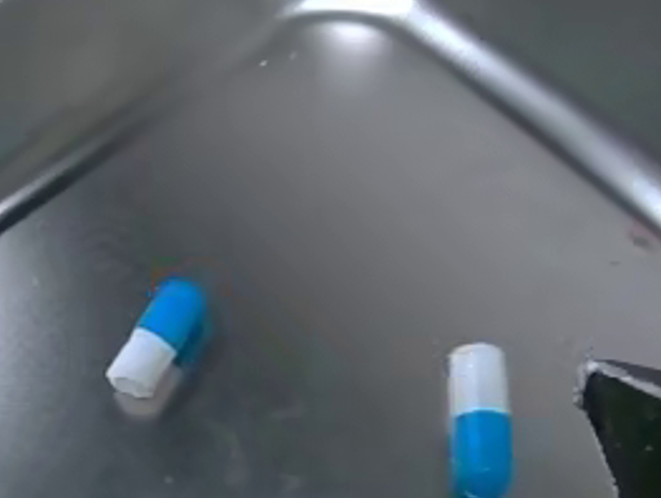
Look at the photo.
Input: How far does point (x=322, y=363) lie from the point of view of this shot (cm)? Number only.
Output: 15
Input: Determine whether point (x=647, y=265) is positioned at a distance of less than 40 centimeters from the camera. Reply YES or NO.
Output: YES
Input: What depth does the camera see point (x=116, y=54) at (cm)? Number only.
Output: 17
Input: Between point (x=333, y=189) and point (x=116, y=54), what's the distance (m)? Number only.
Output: 0.04
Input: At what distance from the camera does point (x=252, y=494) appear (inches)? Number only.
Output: 5
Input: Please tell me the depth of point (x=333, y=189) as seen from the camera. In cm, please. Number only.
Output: 16
